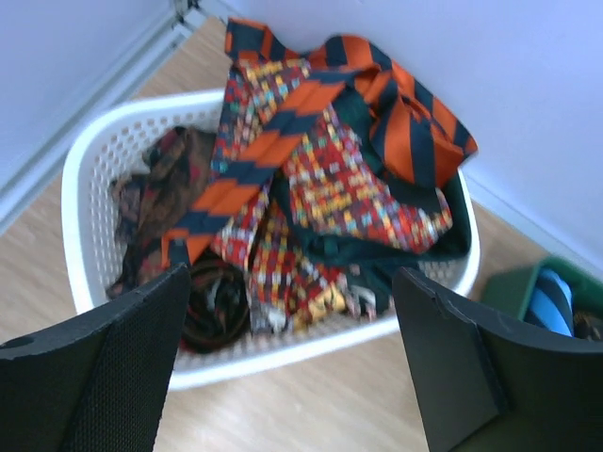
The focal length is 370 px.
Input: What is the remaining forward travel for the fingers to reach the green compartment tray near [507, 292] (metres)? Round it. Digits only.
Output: 0.11
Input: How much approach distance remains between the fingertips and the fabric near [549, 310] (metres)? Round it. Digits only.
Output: 0.08
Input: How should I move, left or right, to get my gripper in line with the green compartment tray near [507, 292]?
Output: right
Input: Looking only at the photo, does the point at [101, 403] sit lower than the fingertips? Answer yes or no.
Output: Yes
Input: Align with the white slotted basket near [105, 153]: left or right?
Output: left
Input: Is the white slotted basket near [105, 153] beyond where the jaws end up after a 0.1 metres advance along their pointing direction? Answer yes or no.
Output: Yes
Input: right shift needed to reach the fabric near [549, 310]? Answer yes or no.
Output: Yes
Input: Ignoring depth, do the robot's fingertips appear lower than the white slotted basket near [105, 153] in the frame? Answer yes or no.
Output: Yes
